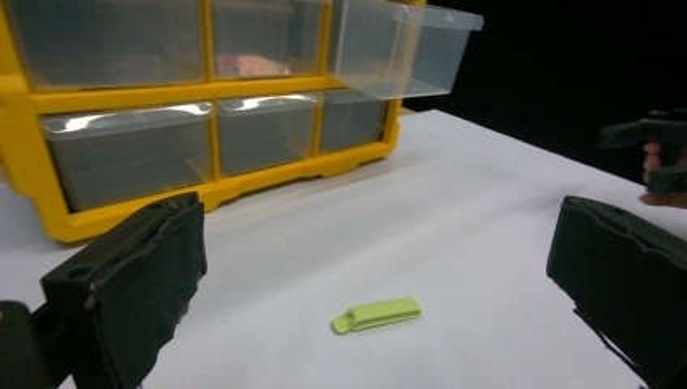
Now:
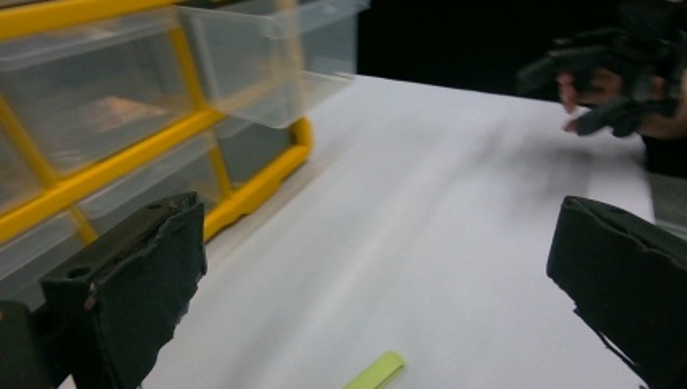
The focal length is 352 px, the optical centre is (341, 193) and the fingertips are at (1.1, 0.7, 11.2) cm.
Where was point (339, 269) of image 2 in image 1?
[387, 236]
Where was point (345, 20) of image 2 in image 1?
[458, 31]
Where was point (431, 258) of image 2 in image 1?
[471, 255]
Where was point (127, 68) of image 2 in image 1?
[278, 33]
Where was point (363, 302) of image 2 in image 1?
[399, 263]
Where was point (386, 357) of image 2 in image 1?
[405, 300]
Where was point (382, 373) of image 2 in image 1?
[397, 309]
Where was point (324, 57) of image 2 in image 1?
[431, 65]
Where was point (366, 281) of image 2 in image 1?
[408, 250]
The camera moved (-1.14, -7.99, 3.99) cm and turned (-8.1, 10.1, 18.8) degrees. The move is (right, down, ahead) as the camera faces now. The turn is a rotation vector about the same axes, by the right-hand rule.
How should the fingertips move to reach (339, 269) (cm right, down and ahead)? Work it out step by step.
Same point in image 1: (387, 236)
Lens distortion: small
Without the rotation = (387, 236) rotated by (8.1, -10.1, -18.8) degrees = (329, 180)
Disparity in y = 180 - 269 = -89 px
Pixels from centre = 180 - 193 = -13 px
Depth = (focal length * move down - pixels from centre * move ahead) / disparity = (352 * (-7.99) - (-13) * 3.99) / (-89) = (-2812.48 - (-51.87)) / (-89) = -2760.61 / (-89) = 31.0 cm
Right of the camera = (x - centre x) * depth / focal length = (339 - 341) * 31.0 / 352 = -0.2 cm
Down from the camera = (y - centre y) * depth / focal length = (269 - 193) * 31.0 / 352 = 6.7 cm
Offset = (right, down, depth) - fingertips = (-0.2, 6.7, 31.0) - (1.1, 0.7, 11.2) = (-1.3, 6.0, 19.8) cm
If I closed now, would that point be between the fingertips? no
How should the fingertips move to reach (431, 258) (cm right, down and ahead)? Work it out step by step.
Same point in image 1: (471, 255)
Lens distortion: small
Without the rotation = (471, 255) rotated by (8.1, -10.1, -18.8) degrees = (409, 171)
Disparity in y = 171 - 258 = -87 px
Pixels from centre = 171 - 193 = -22 px
Depth = (focal length * move down - pixels from centre * move ahead) / disparity = (352 * (-7.99) - (-22) * 3.99) / (-87) = (-2812.48 - (-87.78)) / (-87) = -2724.7 / (-87) = 31.3 cm
Right of the camera = (x - centre x) * depth / focal length = (431 - 341) * 31.3 / 352 = 8.0 cm
Down from the camera = (y - centre y) * depth / focal length = (258 - 193) * 31.3 / 352 = 5.8 cm
Offset = (right, down, depth) - fingertips = (8.0, 5.8, 31.3) - (1.1, 0.7, 11.2) = (6.9, 5.1, 20.1) cm
If I closed now, would that point be between the fingertips? no
